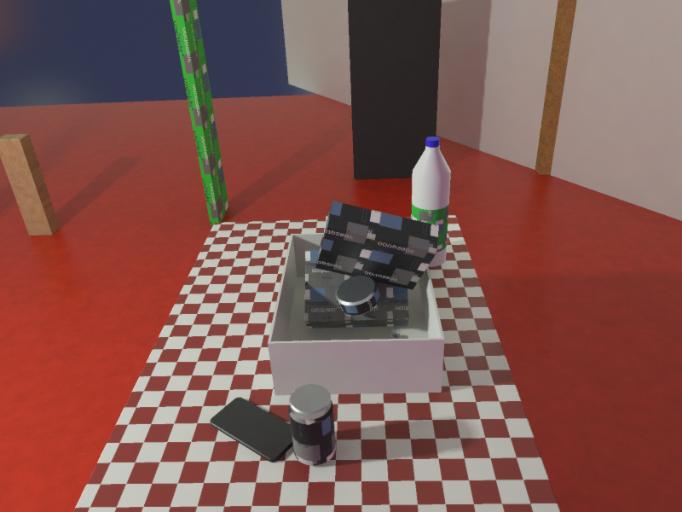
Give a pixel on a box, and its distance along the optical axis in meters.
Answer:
(377, 245), 1.018 meters

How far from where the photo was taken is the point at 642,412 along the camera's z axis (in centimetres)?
179.4

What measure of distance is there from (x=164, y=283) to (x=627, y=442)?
1973mm

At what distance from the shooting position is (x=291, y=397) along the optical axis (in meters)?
0.842

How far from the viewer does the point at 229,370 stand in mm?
1073

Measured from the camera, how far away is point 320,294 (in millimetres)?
1141

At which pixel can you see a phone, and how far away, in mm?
(254, 428), 932 mm

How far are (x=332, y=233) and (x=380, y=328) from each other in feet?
0.869

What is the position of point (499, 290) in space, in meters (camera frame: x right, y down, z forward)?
(0.695, 0.151, 2.431)

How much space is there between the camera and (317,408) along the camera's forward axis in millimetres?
820

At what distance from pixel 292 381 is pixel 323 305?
0.636 feet

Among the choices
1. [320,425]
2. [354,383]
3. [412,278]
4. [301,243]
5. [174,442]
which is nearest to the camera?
[320,425]

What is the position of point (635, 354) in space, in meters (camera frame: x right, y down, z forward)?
(1.077, 0.360, 2.034)

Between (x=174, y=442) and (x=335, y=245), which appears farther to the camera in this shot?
(x=335, y=245)

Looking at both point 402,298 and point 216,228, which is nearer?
point 402,298

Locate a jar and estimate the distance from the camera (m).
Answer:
[312, 424], 0.821 m

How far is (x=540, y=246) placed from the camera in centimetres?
275.0

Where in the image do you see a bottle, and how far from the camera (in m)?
[432,194], 1.272 m

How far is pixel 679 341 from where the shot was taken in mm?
2085

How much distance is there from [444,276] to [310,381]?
0.487 meters

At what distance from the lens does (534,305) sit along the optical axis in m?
2.322
